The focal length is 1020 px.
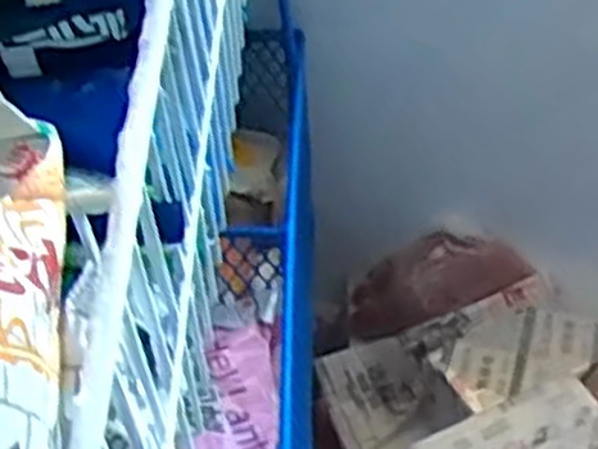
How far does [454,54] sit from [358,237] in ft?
0.527

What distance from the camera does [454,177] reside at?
79.7 cm

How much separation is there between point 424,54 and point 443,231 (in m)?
0.150

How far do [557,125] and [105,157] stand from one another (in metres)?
0.492

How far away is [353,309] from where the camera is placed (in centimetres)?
81.7

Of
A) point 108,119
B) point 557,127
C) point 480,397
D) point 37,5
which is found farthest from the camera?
point 557,127

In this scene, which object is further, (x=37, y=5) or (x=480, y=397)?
(x=480, y=397)

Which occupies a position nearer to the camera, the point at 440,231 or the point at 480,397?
the point at 480,397

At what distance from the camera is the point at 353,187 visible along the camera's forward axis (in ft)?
2.531

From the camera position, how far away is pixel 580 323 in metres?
0.701

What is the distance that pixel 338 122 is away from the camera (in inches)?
29.25

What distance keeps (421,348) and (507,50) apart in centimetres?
22.5

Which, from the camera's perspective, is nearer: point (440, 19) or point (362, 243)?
point (440, 19)

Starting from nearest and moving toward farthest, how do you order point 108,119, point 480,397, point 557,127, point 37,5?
point 37,5, point 108,119, point 480,397, point 557,127

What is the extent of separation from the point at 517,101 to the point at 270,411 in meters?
0.369

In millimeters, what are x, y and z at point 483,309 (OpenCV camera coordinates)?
(134, 62, 745)

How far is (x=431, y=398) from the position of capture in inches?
28.05

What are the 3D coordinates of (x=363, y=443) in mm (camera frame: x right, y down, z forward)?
(46, 154, 722)

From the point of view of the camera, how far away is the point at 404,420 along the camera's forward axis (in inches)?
28.42

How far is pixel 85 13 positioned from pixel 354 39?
15.92 inches

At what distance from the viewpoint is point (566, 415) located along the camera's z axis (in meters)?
0.601

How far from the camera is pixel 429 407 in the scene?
2.346 ft

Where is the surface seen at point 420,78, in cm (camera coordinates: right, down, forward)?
(8.9, -10.7, 75.1)
